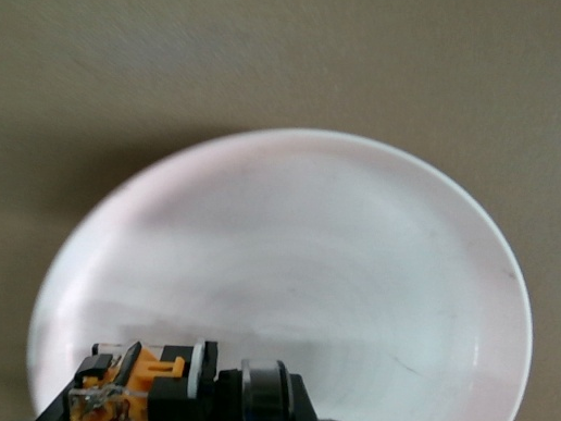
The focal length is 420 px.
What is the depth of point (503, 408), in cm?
16.9
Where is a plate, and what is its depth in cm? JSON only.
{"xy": [322, 251], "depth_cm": 15.6}
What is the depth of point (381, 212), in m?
0.150
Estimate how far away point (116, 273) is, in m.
0.156
